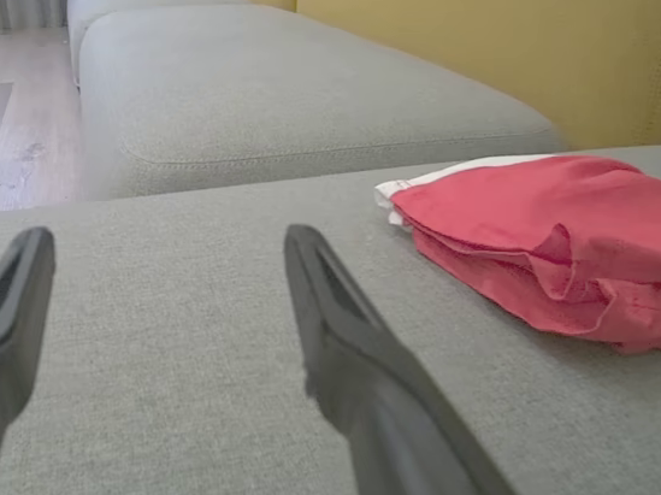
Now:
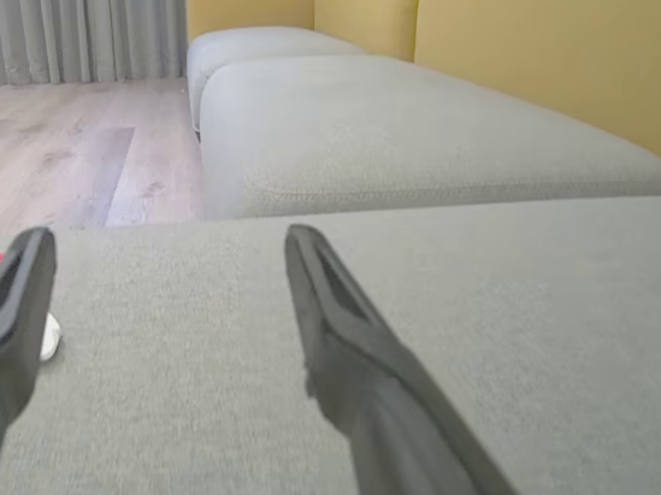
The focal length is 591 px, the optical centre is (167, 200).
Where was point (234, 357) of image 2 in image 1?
[78, 415]
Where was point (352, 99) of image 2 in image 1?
[234, 52]
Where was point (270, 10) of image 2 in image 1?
out of view
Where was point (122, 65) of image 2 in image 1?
out of view
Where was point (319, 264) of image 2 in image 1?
on the gripper
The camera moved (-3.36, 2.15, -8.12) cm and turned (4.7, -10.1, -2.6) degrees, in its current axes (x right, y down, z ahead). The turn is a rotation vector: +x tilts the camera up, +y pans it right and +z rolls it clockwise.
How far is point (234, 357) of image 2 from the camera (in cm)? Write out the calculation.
Match in image 1: (78, 415)
Lens distortion: small
With the camera's turn undone = (78, 415) rotated by (-4.7, 10.1, 2.6) degrees = (171, 467)
Disparity in y = 467 - 357 = 110 px
Pixels from centre = 467 - 200 = 267 px
Depth = (focal length · move down - pixels from centre · move ahead) / disparity = (591 · 2.15 - 267 · (-8.12)) / 110 = (1270.65 - (-2168.04)) / 110 = 3438.69 / 110 = 31.3 cm
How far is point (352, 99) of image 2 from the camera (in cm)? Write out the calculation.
Match in image 1: (234, 52)
Lens distortion: small
With the camera's turn undone = (234, 52) rotated by (-4.7, 10.1, 2.6) degrees = (347, 104)
Disparity in x = 347 - 352 = -5 px, too small to triangulate
Depth ≈ 99.6 cm
